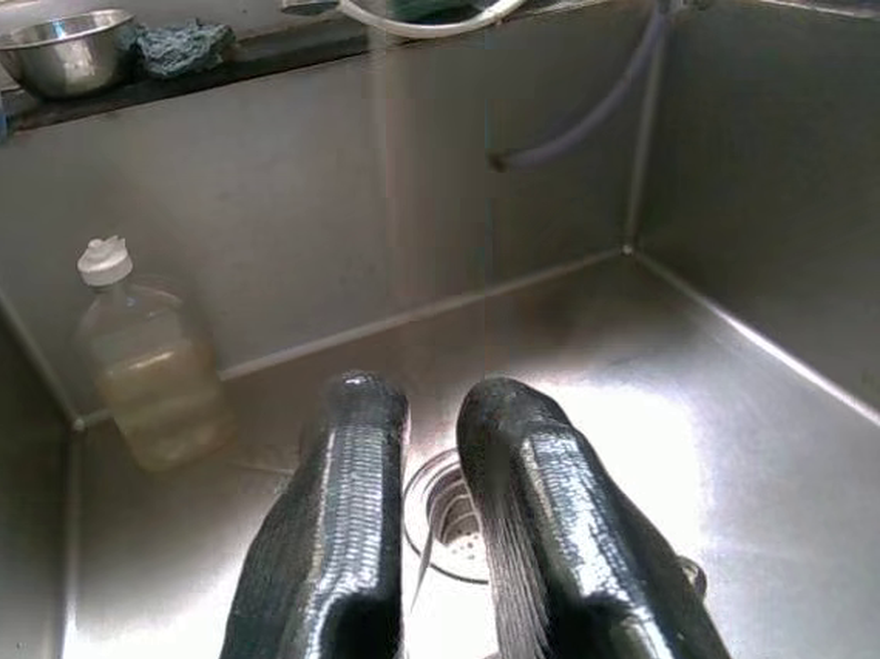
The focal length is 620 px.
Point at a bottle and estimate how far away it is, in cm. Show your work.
Position in the image: (150, 355)
Endpoints: (94, 374), (196, 323)
Apparent size = √((196 - 94)² + (374 - 323)²) = 114 px
Actual size ≈ 7.4 cm
Distance = focal length × actual size / apparent size = 620 × 7.4 / 114 = 40.2 cm
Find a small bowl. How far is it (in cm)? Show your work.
Position in the image: (79, 54)
Endpoints: (8, 71), (133, 43)
Apparent size = √((133 - 8)² + (71 - 43)²) = 128 px
Actual size ≈ 7.2 cm
Distance = focal length × actual size / apparent size = 620 × 7.2 / 128 = 34.9 cm
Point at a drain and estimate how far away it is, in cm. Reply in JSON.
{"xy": [442, 523], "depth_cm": 40.7}
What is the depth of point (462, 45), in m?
0.426
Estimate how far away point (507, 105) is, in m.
0.464
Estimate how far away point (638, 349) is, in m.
0.502
